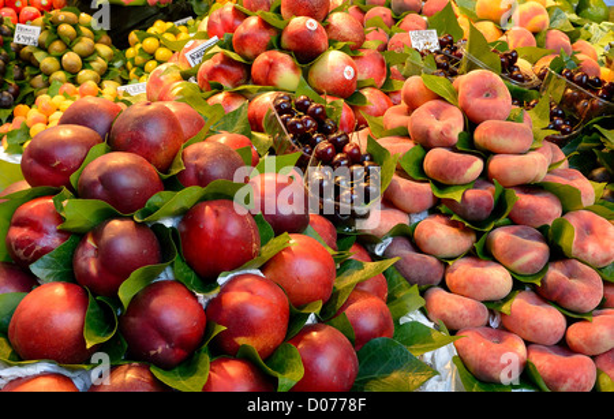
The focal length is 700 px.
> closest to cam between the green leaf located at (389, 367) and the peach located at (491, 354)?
Looks like the green leaf.
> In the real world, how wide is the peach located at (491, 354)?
I'd say 7.1 cm.
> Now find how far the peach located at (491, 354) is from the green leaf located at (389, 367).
About 14.6 cm, straight-line.
